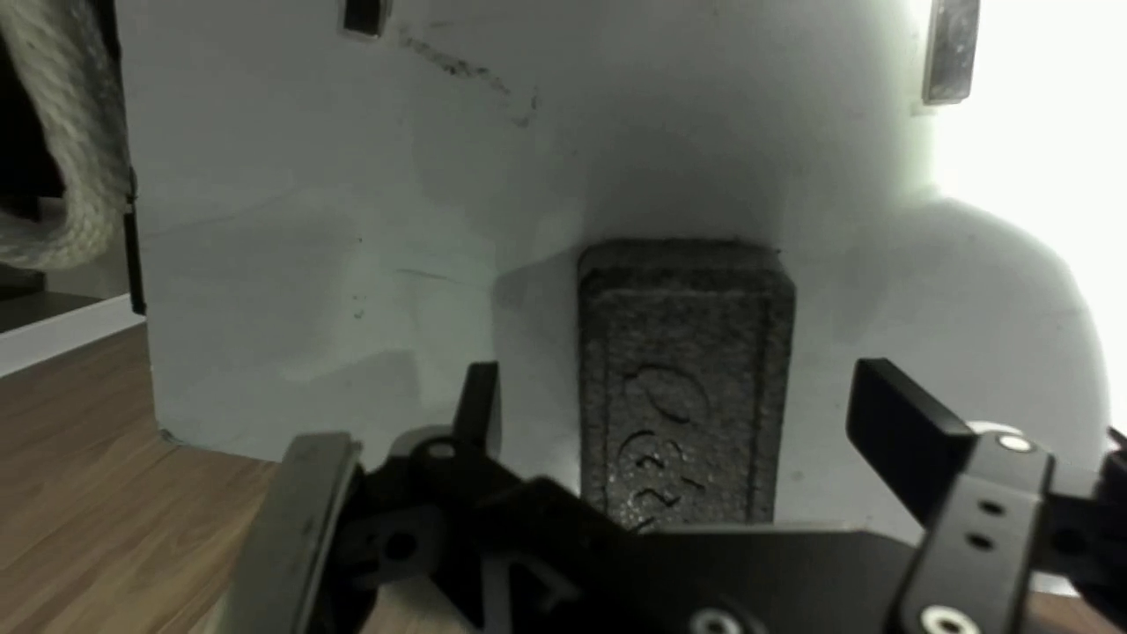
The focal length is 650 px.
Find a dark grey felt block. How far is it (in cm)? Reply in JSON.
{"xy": [691, 335], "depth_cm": 14.7}
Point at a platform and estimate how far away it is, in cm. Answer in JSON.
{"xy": [265, 309], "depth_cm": 19.2}
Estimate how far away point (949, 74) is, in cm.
15.1
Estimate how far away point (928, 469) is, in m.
0.13
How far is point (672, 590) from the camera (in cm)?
7.3
